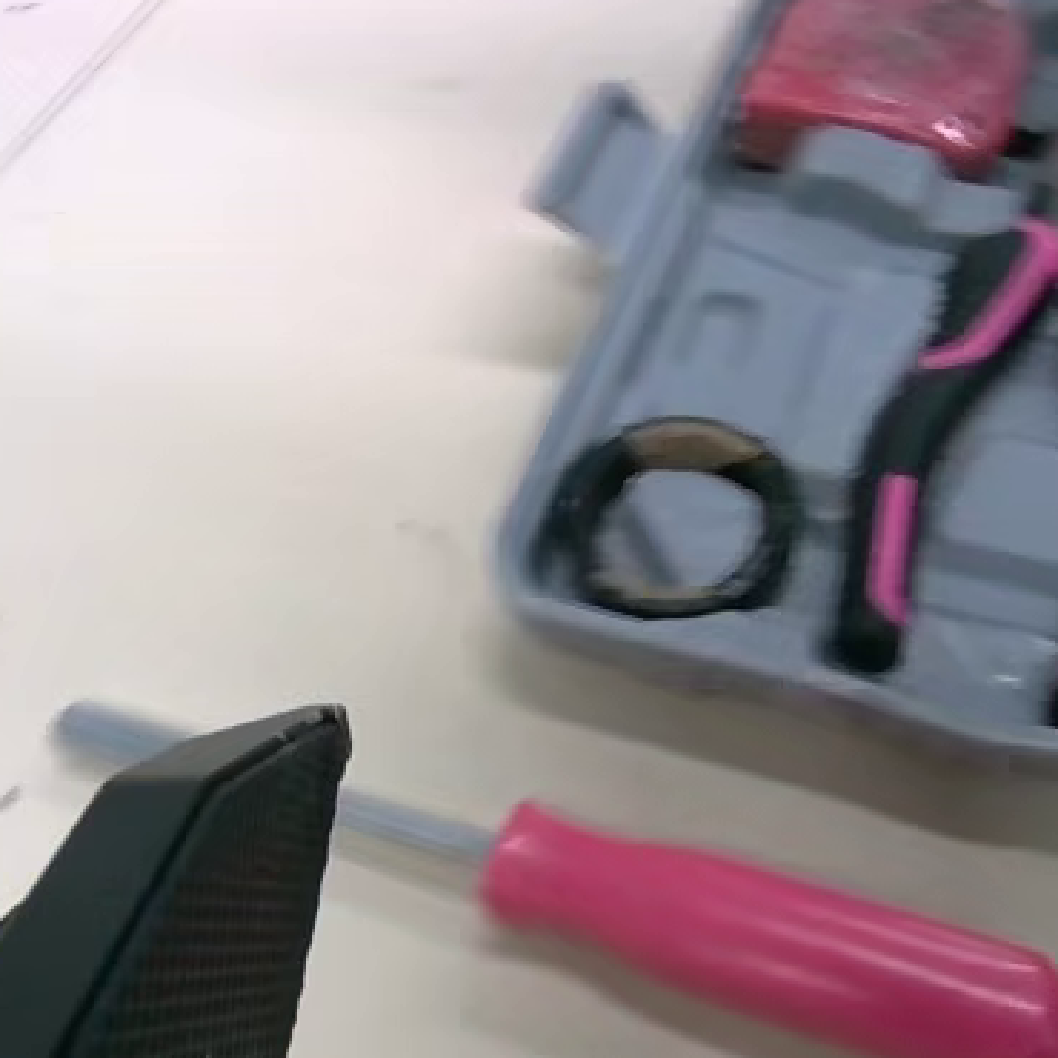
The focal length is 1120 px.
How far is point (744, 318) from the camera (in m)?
0.24
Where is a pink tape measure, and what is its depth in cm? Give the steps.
Location: (873, 52)
Endpoints: (757, 60), (1028, 73)
Size in the image = sqrt((1028 - 757)^2 + (73 - 60)^2) = 271 px
True size ≈ 6.2 cm
Distance = focal length * true size / size in the image = 1120 * 6.2 / 271 = 25.6 cm
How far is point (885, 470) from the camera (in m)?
0.20
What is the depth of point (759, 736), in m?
0.20
